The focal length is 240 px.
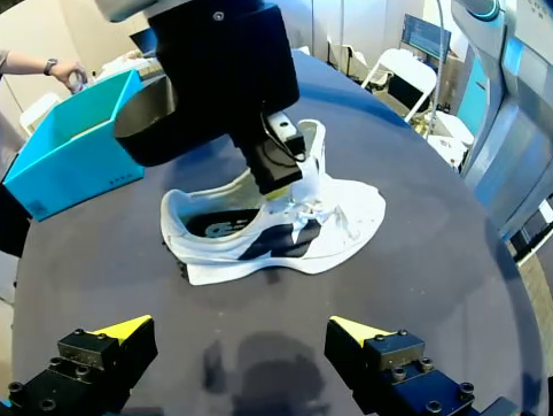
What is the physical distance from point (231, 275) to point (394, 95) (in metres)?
2.843

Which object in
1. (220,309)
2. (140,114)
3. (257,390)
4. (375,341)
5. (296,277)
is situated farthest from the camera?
(296,277)

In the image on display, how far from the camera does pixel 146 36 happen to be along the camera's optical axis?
4.234 ft

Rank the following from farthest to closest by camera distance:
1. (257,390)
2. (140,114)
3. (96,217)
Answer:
(96,217) → (257,390) → (140,114)

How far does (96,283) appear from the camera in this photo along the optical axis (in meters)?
0.280

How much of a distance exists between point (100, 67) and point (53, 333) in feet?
8.544

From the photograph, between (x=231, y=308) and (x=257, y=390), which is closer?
(x=257, y=390)

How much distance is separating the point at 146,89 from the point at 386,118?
1.890 ft

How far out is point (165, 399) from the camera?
0.636 feet

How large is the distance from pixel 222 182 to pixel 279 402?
1.120 feet

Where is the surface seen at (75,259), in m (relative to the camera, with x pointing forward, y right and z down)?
(0.303, -0.342, 0.082)

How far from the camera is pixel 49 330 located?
218mm

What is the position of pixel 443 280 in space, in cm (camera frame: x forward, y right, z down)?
(29.1, 25.7, 10.0)

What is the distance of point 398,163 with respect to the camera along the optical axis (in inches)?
17.43

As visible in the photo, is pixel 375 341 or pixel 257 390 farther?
pixel 257 390

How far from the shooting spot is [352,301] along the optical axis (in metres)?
0.279

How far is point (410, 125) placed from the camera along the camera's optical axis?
21.32 inches

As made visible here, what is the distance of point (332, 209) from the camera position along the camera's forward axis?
0.950ft

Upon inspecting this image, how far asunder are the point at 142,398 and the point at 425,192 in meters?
0.548

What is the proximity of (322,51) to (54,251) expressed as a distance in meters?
2.457

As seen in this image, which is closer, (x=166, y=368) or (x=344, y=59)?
(x=166, y=368)

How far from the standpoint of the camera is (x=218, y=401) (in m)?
0.200

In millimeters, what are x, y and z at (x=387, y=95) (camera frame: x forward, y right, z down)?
(2367, 1298, -1283)
